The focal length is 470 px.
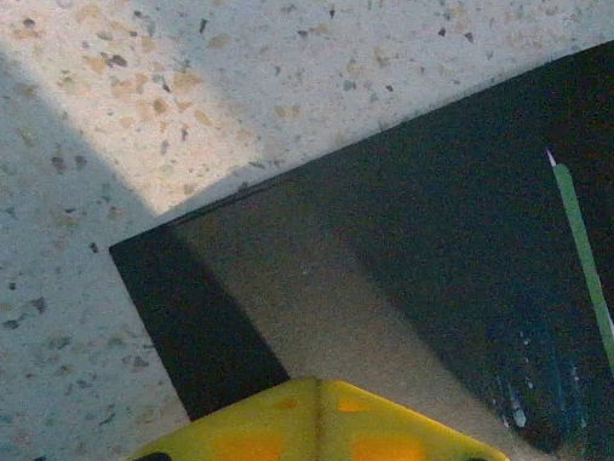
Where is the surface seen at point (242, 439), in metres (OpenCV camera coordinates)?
(-0.010, 0.032, 0.072)

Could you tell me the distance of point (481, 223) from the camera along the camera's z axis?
113mm

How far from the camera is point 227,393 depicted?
0.09 metres

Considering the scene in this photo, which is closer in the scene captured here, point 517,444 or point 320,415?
point 320,415

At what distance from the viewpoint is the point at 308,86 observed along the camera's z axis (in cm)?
9.4

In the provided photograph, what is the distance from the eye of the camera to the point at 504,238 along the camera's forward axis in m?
0.12

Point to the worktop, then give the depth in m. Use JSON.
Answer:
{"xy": [105, 67], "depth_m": 0.078}

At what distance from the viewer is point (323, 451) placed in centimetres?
6.5

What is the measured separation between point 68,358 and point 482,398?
3.63 inches

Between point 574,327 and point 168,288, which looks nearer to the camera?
point 168,288

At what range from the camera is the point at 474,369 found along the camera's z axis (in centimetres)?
11.2

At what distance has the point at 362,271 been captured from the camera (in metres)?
0.10

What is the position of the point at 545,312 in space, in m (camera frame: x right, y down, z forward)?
(0.063, 0.022, 0.123)

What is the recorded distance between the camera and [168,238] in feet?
0.27

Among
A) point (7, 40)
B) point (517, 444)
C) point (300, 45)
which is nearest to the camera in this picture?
point (7, 40)

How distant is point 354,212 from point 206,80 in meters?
0.04

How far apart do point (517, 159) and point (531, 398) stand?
6.2 centimetres
